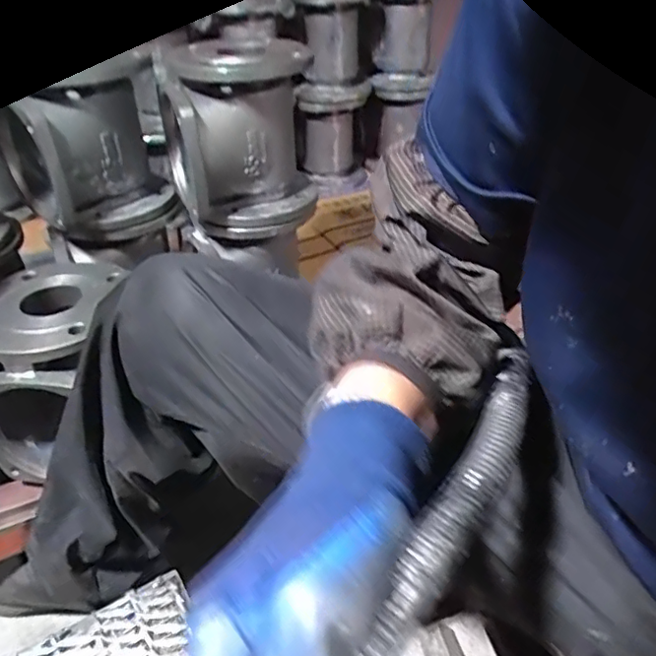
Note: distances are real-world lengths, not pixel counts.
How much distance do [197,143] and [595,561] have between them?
585mm

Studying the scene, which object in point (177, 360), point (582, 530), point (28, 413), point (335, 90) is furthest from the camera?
point (335, 90)

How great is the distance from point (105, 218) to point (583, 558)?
2.213ft

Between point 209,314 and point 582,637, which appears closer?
point 582,637

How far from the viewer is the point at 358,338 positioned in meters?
0.301

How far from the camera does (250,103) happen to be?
67.1 cm

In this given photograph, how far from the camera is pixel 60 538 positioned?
0.533m

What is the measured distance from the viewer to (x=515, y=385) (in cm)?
30.7

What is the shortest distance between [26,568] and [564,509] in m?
0.606

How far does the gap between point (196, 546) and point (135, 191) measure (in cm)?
46.0

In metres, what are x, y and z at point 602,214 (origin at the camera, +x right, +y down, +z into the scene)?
(0.108, -0.045, 0.229)

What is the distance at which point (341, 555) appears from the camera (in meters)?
0.196

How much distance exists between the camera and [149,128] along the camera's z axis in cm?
93.9

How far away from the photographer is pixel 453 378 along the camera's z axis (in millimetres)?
294

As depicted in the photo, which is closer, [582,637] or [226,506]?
[582,637]

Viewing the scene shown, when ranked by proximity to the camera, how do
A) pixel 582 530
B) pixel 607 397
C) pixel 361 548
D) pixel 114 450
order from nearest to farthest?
pixel 361 548 → pixel 607 397 → pixel 582 530 → pixel 114 450

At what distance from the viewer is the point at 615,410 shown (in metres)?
0.232

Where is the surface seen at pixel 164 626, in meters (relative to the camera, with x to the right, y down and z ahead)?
(-0.130, 0.238, 0.462)

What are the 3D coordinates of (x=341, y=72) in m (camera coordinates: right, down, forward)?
(0.027, -0.515, 1.168)

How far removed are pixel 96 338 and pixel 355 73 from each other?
926 mm

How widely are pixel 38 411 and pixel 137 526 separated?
0.198 m

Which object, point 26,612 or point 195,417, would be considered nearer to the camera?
point 195,417

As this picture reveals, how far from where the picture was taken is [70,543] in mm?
532
